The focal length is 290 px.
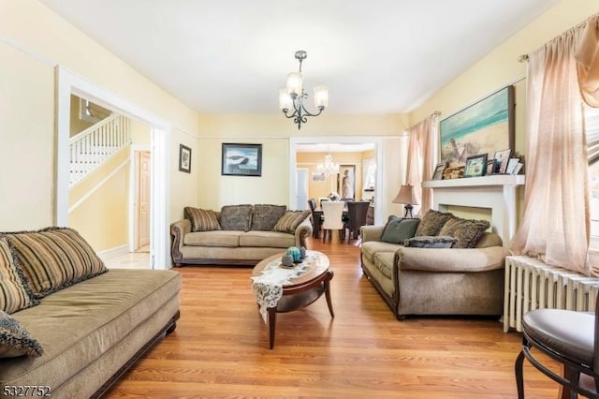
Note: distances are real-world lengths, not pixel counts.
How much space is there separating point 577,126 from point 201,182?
17.2 feet

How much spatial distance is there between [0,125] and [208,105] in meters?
3.23

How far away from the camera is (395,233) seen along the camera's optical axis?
3.91 metres

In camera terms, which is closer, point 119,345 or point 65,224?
point 119,345

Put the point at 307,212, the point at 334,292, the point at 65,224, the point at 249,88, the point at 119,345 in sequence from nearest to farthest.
1. the point at 119,345
2. the point at 65,224
3. the point at 334,292
4. the point at 249,88
5. the point at 307,212

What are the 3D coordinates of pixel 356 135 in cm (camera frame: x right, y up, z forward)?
(108, 122, 557)

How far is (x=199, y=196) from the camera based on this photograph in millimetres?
5648

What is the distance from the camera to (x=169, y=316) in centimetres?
231

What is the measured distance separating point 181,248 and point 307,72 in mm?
3172

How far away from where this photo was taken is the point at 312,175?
11242mm

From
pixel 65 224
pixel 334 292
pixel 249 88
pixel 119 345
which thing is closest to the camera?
pixel 119 345

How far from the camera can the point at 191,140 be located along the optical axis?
534cm

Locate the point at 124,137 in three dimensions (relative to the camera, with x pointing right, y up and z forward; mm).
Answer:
(-3223, 1143, 5375)

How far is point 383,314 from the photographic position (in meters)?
2.80

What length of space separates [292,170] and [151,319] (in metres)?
3.95

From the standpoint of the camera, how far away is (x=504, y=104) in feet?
9.29

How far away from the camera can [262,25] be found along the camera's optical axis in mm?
2576

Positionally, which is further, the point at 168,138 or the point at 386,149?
the point at 386,149

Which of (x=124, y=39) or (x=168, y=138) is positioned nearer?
(x=124, y=39)

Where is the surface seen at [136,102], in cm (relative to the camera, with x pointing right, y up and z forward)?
(-201, 119, 361)

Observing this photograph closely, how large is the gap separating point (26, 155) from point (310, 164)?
9307 mm

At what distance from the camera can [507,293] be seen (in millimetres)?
2447

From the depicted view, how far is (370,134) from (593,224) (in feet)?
12.5
